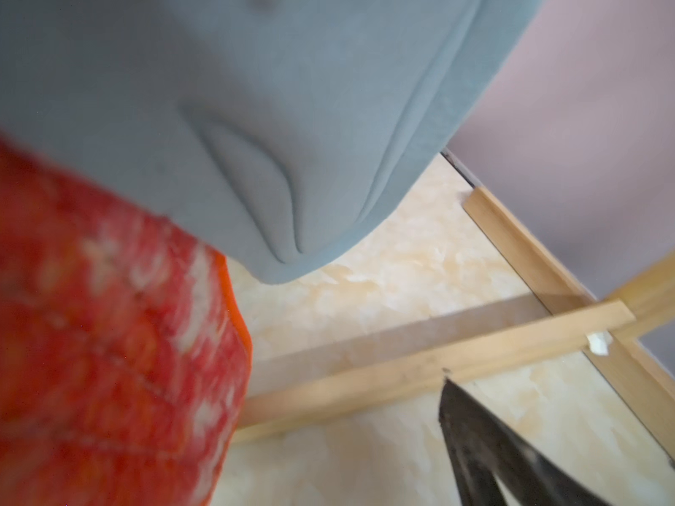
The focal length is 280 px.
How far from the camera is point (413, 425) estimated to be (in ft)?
0.58

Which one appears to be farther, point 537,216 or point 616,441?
point 537,216

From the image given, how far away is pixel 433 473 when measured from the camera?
16.3 cm

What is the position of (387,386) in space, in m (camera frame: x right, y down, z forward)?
(0.025, 0.065, 0.155)

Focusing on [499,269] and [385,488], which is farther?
[499,269]

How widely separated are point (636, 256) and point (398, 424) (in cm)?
27.5

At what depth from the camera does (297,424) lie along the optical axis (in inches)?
6.58

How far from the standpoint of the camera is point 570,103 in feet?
1.04

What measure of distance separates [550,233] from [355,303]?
27.1 cm

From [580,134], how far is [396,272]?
0.24 metres

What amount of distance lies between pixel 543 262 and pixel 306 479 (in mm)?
217

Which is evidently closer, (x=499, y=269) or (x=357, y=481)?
(x=357, y=481)

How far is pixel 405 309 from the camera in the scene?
0.731 ft

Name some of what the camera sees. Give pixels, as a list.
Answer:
- grey-blue insole [257,131]
- red-white mottled insole [61,329]

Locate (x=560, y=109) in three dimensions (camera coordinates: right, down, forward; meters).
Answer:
(0.233, -0.142, 0.327)

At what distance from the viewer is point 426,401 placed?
0.19m

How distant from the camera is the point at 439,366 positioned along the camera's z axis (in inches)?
6.39

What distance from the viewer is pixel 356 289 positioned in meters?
0.23
